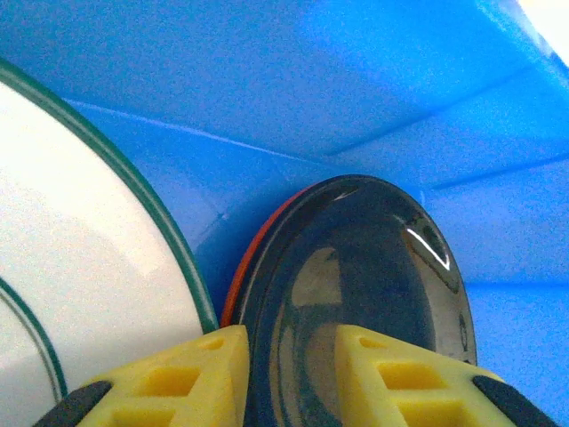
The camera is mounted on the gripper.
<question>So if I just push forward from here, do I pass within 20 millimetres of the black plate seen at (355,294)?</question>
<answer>No</answer>
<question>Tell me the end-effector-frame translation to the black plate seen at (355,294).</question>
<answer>Right: 27 millimetres, down: 20 millimetres, forward: 46 millimetres</answer>
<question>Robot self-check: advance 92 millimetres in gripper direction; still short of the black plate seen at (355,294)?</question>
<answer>No</answer>
